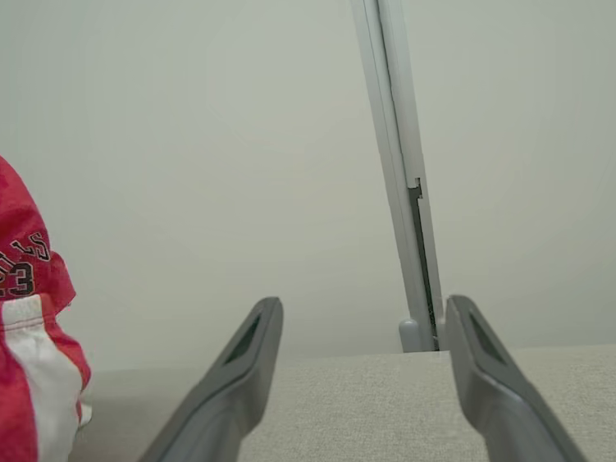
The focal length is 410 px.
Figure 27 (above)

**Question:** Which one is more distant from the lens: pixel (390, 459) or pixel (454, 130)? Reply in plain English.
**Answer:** I think pixel (454, 130).

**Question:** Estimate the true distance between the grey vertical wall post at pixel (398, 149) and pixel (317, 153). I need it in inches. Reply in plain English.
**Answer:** My estimate is 5.4 in.

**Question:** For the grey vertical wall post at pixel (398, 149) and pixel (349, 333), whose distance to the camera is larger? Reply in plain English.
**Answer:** Pixel (349, 333) is the farther one.

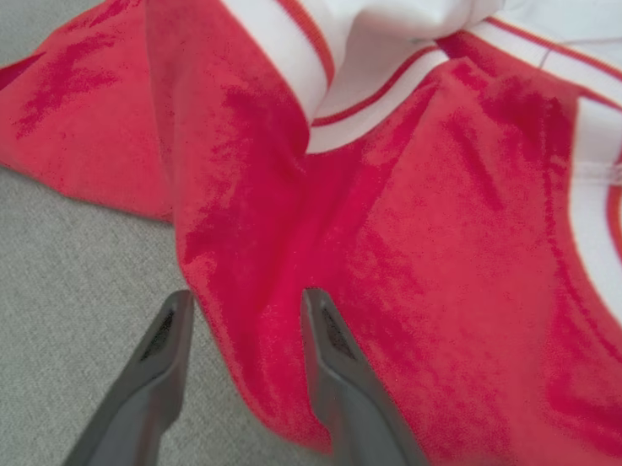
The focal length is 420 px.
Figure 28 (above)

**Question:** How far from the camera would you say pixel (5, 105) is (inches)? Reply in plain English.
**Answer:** It's about 6.8 in away.

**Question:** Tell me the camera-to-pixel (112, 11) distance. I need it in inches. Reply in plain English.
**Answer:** Looks like 8.3 in.

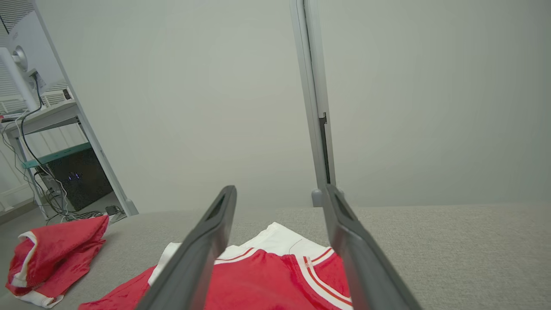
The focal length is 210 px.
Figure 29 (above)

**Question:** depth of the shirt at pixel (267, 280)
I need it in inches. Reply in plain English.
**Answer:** Maybe 9.2 in.

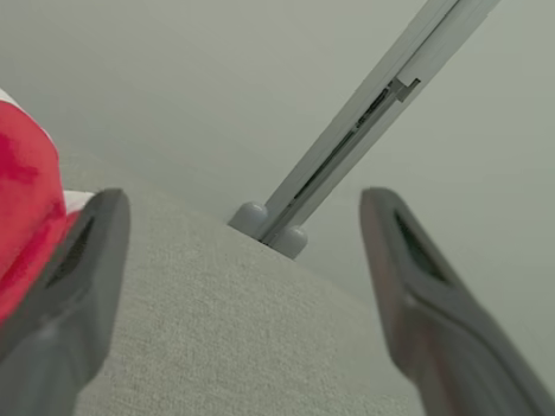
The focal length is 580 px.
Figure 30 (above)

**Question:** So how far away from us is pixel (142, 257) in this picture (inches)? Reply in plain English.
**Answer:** Roughly 13.9 in from the viewpoint.

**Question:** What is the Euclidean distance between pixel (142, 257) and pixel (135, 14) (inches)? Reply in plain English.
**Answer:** Looks like 15.2 in.

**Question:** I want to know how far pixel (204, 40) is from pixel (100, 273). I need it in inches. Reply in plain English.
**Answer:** My estimate is 24.1 in.

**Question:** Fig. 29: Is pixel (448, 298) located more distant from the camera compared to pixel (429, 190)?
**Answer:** no

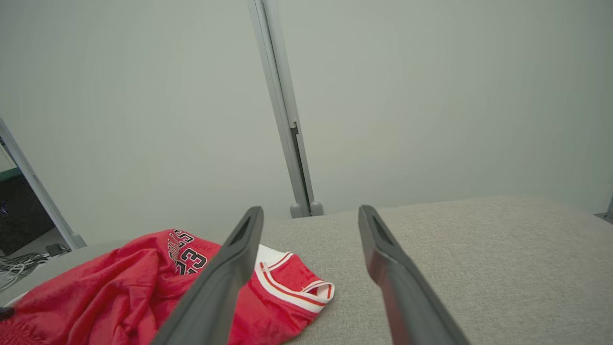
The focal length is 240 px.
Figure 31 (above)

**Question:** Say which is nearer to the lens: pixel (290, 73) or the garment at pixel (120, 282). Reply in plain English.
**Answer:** The garment at pixel (120, 282) sits closer.

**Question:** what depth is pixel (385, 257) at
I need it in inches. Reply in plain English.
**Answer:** 3.2 in.

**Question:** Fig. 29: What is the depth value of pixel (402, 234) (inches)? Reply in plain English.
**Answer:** Depth: 11.8 in.

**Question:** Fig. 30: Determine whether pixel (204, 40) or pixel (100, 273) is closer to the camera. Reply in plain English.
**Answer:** Going with pixel (100, 273).

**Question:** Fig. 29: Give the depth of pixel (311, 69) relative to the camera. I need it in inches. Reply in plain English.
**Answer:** 23.9 in from the camera.

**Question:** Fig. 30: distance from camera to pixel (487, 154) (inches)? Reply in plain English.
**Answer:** 30.6 in.

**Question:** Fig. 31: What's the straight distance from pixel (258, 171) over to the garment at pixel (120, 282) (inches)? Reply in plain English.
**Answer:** roughly 21.2 in

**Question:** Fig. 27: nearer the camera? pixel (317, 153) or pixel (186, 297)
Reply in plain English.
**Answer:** Closer: pixel (317, 153)

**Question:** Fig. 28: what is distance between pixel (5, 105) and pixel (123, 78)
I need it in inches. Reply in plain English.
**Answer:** About 2.3 in.

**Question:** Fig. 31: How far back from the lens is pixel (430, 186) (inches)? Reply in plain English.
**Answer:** Estimated at 27.6 in.

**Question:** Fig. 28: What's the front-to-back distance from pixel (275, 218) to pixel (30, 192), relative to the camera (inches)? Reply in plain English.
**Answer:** It's 1.2 in farther away.

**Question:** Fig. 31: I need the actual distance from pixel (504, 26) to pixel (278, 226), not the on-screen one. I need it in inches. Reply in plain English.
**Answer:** Around 27.5 in.

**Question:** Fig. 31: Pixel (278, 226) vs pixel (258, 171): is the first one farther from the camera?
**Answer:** no

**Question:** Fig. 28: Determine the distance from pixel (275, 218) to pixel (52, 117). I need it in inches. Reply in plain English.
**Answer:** About 4.8 in, straight-line.

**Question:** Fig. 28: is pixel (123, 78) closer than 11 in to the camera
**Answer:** yes

